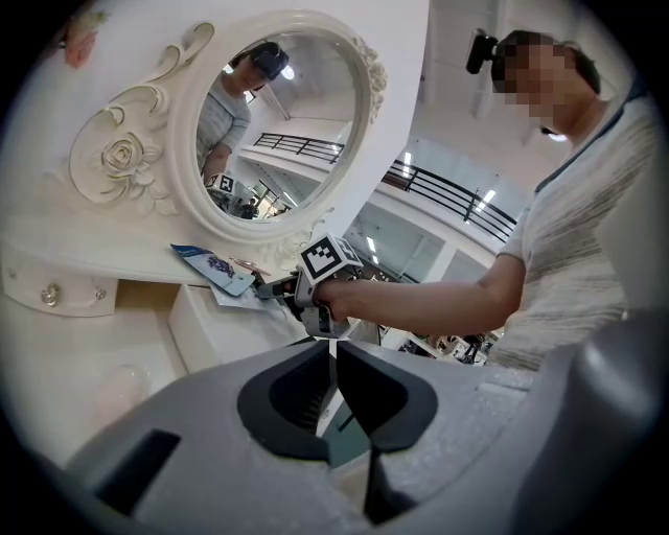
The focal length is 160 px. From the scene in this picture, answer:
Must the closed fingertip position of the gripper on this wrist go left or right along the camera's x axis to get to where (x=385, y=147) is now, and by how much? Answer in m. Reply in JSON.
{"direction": "right", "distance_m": 0.250}

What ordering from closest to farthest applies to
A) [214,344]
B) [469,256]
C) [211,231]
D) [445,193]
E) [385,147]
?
[214,344]
[211,231]
[385,147]
[469,256]
[445,193]

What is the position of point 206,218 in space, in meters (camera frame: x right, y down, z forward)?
(-0.252, -0.086, 0.254)

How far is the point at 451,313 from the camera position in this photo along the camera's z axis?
179 millimetres

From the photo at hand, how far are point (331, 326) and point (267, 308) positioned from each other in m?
0.132

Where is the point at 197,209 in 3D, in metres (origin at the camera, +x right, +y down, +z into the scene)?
(-0.255, -0.099, 0.229)

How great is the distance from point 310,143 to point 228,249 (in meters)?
4.674

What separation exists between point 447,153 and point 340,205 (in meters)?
4.167

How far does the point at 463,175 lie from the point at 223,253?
180.42 inches

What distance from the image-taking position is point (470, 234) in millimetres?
2150

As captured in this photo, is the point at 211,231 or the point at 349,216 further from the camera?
the point at 349,216

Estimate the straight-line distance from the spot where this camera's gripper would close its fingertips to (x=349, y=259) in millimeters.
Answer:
141

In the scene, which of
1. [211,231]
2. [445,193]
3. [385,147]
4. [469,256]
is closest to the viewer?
[211,231]

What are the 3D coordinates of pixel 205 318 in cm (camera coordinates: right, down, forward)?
(-17.5, 7.5, 17.2)

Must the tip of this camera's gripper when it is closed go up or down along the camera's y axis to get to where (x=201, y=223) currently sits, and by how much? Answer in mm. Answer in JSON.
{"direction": "up", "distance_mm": 131}

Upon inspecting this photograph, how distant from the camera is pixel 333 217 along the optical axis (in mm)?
673

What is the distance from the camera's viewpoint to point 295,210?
507 millimetres

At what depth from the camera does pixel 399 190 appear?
8.901 feet

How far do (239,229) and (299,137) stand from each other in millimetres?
5105

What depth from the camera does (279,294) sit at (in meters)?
0.270

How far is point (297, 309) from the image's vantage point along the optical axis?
0.912 feet

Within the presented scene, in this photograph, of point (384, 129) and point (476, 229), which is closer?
point (384, 129)

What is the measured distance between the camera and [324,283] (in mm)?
244

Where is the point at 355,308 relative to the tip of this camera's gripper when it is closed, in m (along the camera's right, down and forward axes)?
(0.023, 0.015, 0.119)

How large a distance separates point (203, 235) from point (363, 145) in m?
0.591

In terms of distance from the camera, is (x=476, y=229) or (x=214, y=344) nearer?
(x=214, y=344)

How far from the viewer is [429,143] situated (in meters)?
2.958
